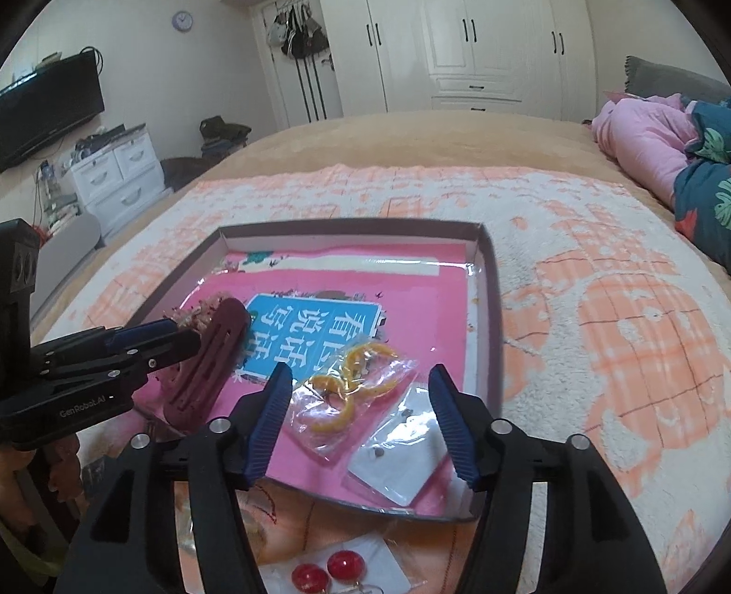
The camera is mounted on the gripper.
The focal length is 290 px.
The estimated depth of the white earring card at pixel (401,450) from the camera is 5 inches.
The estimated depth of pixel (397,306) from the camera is 9 inches.
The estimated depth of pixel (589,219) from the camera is 11 inches.
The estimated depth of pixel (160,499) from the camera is 2 inches.
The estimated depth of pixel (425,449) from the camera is 5 inches.
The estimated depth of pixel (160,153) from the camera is 58 inches.
